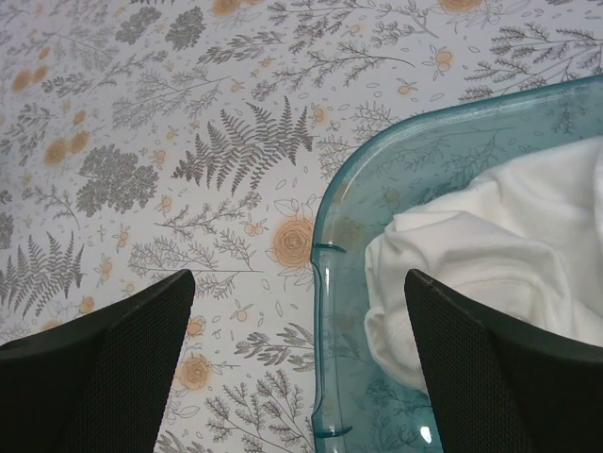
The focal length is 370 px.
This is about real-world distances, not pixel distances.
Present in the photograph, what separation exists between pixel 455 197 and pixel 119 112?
0.405m

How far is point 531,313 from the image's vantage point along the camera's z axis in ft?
0.646

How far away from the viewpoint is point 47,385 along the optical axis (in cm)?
6.4

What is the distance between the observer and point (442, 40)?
319 mm

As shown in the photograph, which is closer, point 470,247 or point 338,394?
point 470,247

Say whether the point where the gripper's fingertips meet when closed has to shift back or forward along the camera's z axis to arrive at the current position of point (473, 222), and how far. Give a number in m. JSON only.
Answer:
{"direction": "forward", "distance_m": 0.058}

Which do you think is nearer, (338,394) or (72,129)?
(338,394)

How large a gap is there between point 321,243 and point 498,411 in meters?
0.147

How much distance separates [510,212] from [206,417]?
0.275 meters

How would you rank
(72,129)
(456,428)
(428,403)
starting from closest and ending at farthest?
1. (456,428)
2. (428,403)
3. (72,129)

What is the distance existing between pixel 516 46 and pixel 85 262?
1.506ft

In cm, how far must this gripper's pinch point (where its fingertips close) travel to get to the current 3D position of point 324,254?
7.0

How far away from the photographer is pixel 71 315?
0.385 meters

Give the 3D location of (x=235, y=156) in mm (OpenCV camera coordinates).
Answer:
(-66, -73, 365)

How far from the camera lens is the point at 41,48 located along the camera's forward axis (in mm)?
556

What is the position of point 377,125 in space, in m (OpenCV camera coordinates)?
(0.065, -0.091, 0.318)

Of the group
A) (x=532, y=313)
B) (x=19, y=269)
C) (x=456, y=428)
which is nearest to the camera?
(x=456, y=428)

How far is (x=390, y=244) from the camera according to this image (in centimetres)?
22.5

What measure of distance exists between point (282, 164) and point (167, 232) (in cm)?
13.5

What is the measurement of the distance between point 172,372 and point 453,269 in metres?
0.153

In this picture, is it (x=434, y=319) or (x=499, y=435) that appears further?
(x=434, y=319)

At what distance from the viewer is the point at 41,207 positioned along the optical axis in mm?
452

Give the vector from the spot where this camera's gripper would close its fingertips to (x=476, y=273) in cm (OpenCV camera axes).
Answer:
(9.8, 0.4, 5.4)

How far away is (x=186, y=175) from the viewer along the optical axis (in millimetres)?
381

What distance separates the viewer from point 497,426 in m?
0.079

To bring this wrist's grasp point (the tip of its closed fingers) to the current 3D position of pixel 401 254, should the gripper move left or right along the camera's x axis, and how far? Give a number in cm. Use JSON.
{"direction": "right", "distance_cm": 6.0}

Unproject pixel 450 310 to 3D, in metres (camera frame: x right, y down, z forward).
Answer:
(0.042, 0.022, 0.103)
